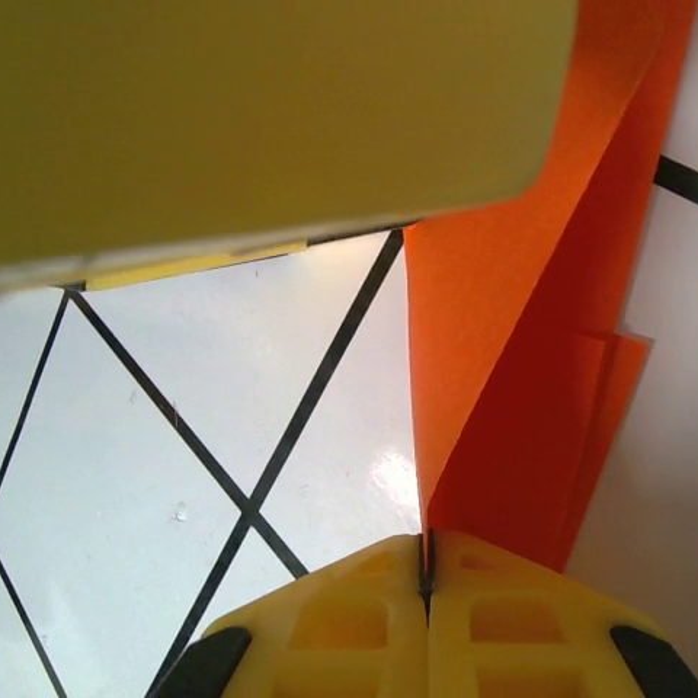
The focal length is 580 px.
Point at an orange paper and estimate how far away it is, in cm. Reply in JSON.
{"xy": [518, 282], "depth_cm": 9.1}
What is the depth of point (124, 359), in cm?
15.8
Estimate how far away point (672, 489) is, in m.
0.083
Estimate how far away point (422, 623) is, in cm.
6.5
